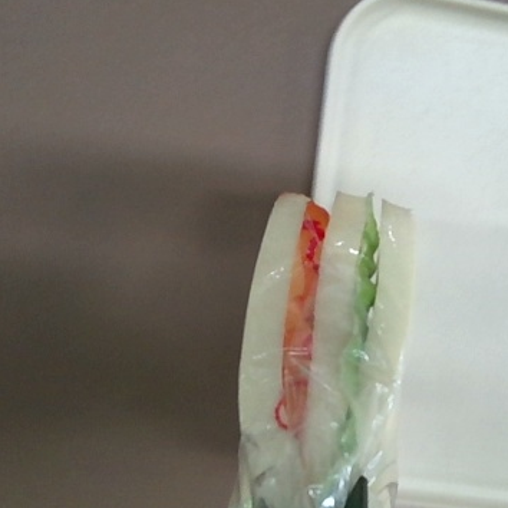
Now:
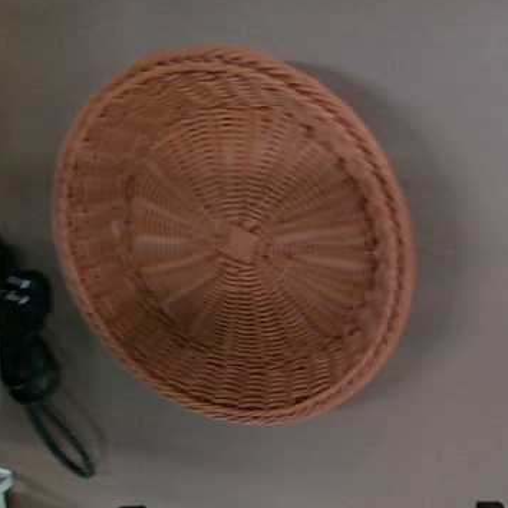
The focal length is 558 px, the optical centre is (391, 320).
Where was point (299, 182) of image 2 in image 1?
out of view
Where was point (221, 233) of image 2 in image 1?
out of view
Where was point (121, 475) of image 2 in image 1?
out of view
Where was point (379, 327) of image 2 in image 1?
out of view
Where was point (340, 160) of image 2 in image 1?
out of view
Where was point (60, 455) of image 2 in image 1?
out of view
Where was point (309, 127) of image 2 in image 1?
out of view
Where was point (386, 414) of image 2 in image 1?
out of view
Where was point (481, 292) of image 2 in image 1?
out of view
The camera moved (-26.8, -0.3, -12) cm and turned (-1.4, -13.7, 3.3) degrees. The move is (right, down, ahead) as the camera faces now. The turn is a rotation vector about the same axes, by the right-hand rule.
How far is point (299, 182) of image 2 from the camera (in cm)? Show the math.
Same point in image 1: out of view, so can't triangulate
Estimated depth ≈ 43.5 cm
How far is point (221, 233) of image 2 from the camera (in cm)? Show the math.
Same point in image 1: out of view, so can't triangulate
Estimated depth ≈ 46.2 cm
